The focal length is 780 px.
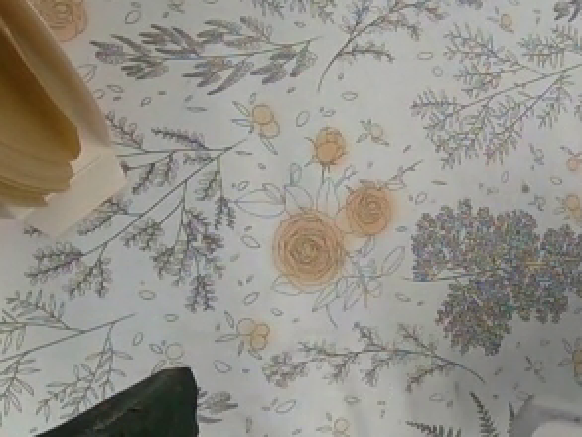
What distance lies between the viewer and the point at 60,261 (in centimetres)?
36.4

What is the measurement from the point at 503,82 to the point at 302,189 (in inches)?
5.82

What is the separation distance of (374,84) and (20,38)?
0.196 metres

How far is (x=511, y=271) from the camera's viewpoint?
446 mm

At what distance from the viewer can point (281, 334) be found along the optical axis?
39.4cm

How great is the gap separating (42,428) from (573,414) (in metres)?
0.236

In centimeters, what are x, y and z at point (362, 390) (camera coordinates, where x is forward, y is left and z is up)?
(40.5, -3.8, -9.1)

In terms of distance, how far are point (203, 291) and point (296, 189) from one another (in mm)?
71

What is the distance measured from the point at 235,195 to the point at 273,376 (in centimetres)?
9.2

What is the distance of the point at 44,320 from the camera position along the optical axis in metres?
0.358

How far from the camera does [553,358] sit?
44.9 cm

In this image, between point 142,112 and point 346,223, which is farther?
point 346,223

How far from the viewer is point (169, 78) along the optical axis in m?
0.392

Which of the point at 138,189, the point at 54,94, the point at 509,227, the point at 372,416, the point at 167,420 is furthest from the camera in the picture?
the point at 509,227

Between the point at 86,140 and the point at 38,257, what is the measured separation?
0.056 meters

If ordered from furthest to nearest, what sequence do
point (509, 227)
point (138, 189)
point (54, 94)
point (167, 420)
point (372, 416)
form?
point (509, 227)
point (372, 416)
point (138, 189)
point (54, 94)
point (167, 420)

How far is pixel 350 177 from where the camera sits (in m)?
0.418

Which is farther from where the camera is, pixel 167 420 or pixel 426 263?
pixel 426 263

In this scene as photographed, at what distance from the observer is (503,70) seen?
46.2 centimetres

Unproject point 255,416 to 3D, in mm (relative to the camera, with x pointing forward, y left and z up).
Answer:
(383, 17, -98)

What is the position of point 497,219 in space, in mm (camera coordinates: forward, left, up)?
(447, -122, 0)

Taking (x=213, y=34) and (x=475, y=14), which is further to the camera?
(x=475, y=14)

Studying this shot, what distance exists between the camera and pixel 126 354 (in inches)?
14.47
